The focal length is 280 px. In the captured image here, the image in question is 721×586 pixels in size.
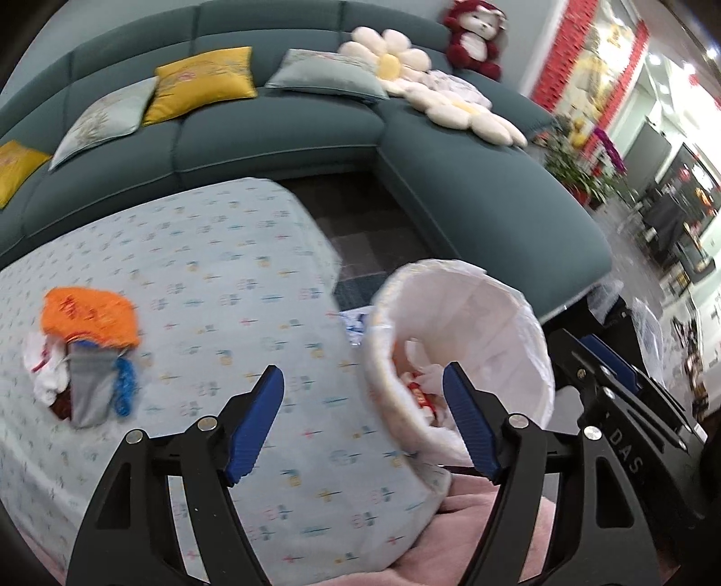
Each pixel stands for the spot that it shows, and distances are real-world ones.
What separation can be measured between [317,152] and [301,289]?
67.8 cm

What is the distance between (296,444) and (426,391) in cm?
27.1

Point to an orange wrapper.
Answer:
(88,318)

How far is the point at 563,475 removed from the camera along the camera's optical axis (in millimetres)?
60

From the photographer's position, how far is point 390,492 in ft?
0.703

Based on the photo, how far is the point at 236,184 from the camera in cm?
42.7

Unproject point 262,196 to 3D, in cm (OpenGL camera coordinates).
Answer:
(-16.3, 15.9, -41.7)

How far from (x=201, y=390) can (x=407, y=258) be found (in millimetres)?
881

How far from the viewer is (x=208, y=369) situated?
250mm

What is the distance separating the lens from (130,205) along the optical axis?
0.619m

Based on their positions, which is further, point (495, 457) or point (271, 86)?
point (271, 86)

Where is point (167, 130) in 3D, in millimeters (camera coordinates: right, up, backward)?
(-638, 533, -628)

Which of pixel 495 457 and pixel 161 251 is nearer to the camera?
pixel 495 457

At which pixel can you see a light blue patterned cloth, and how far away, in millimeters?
[216, 289], 305 millimeters

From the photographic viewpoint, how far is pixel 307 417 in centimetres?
24.6

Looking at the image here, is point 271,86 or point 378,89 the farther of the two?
point 378,89

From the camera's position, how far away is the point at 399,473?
0.227m

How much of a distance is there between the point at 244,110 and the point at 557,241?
102.4 cm

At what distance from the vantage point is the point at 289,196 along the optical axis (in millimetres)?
434
